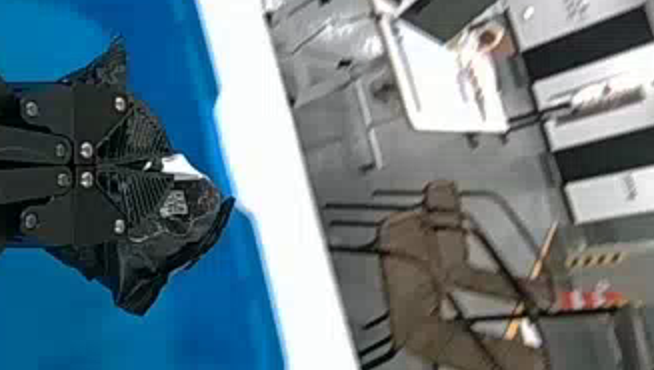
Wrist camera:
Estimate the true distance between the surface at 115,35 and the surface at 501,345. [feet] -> 4.8
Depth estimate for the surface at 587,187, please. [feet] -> 23.6
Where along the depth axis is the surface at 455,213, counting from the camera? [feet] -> 5.2
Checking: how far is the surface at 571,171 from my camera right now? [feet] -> 23.8
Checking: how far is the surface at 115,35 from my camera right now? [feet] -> 1.0
